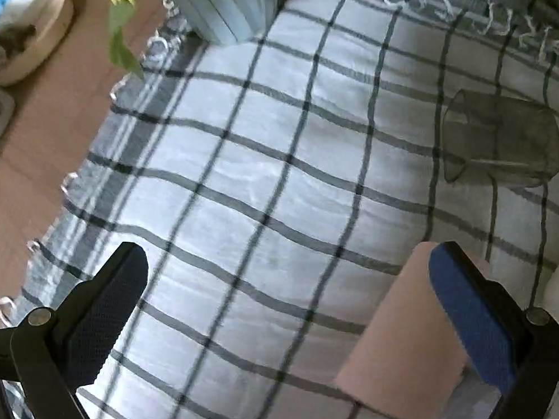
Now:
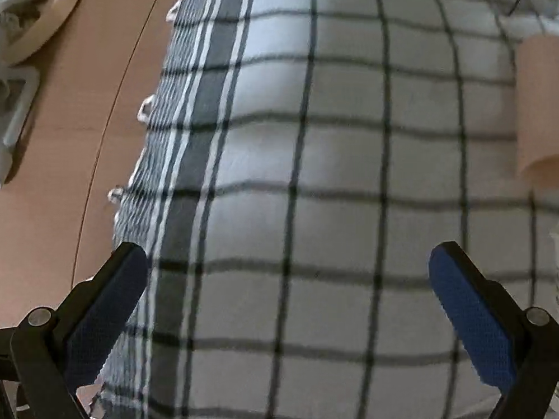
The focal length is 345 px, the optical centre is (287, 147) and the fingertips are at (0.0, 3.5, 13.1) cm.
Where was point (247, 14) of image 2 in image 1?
[169, 116]
